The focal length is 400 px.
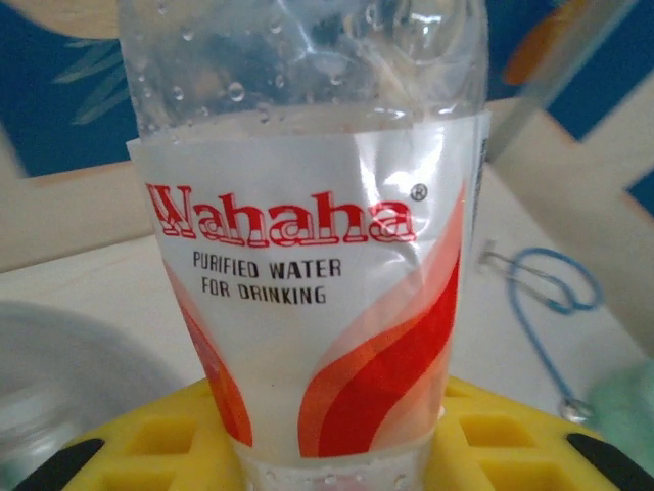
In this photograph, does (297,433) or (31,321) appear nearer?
(297,433)

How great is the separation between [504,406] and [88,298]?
1.718ft

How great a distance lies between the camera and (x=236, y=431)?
64mm

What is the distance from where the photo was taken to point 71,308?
1.544 feet

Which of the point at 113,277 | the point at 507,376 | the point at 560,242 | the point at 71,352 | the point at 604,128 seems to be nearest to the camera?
the point at 71,352

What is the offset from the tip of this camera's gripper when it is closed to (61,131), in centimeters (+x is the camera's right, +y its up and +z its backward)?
(-25.7, 14.4, -28.9)

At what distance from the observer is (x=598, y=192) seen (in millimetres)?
724

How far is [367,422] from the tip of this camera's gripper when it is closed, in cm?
3.7

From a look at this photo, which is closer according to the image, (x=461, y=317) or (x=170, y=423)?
(x=170, y=423)

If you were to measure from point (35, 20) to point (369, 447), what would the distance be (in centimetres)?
38.7

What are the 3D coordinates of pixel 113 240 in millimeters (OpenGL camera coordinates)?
(-291, 6, -544)

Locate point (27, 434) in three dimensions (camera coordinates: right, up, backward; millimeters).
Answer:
(-175, -110, -232)

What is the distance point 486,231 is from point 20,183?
68.2 centimetres

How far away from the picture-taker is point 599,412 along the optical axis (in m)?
0.56

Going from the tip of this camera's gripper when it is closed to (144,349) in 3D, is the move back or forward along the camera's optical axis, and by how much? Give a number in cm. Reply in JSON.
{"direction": "forward", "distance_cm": 37.4}

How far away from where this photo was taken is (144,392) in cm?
44.3

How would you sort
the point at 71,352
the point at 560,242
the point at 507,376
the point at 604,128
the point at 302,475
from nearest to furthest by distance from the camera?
1. the point at 302,475
2. the point at 71,352
3. the point at 507,376
4. the point at 604,128
5. the point at 560,242

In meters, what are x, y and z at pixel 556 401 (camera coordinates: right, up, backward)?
(0.328, -0.224, -0.571)

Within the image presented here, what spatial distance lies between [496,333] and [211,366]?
621mm

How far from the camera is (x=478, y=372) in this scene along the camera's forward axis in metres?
0.56

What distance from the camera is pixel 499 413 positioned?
68mm

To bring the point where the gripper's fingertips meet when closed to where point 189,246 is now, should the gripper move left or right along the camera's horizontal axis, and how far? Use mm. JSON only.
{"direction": "left", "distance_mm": 22}

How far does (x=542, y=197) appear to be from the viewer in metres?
0.82

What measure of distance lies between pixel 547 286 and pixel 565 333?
3.31 inches

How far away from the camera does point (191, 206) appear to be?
0.185 ft

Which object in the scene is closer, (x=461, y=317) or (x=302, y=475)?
(x=302, y=475)

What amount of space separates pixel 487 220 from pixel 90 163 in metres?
0.64
